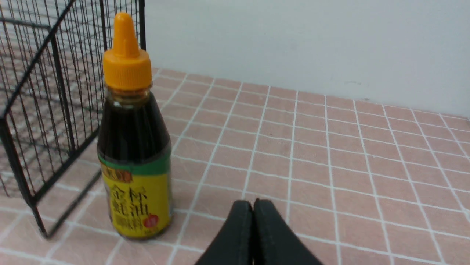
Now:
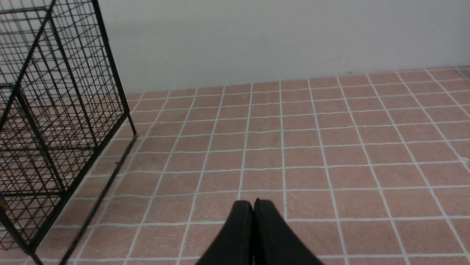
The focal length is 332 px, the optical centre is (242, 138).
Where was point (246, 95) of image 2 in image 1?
[262, 96]
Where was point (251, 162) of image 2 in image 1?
[259, 165]
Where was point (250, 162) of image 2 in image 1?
[258, 165]
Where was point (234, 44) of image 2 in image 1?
[263, 44]
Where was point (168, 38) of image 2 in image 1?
[199, 21]
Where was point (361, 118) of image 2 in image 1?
[372, 147]
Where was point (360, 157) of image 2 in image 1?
[366, 186]
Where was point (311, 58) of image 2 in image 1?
[334, 76]
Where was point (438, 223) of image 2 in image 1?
out of view
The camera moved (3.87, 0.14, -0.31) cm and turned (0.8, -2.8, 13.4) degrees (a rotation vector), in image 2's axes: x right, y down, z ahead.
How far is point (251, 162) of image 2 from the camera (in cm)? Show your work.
Match in image 1: (259, 165)
Lens distortion: small
With the camera's turn undone = (259, 165) rotated by (-0.8, 2.8, -13.4) degrees = (282, 163)
Shift in x = 282 - 251 = 31 px
Pixels from centre = 282 - 242 = 40 px
Depth = (focal length * move right - pixels from centre * move ahead) / shift = (332 * 3.87 - 40 * (-0.31)) / 31 = (1284.84 - (-12.4)) / 31 = 1297.24 / 31 = 41.8 cm
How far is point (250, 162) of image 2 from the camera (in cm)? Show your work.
Match in image 1: (258, 165)
Lens distortion: small
With the camera's turn undone = (258, 165) rotated by (-0.8, 2.8, -13.4) degrees = (281, 163)
Shift in x = 281 - 250 = 31 px
Pixels from centre = 281 - 242 = 39 px
Depth = (focal length * move right - pixels from centre * move ahead) / shift = (332 * 3.87 - 39 * (-0.31)) / 31 = (1284.84 - (-12.09)) / 31 = 1296.93 / 31 = 41.8 cm
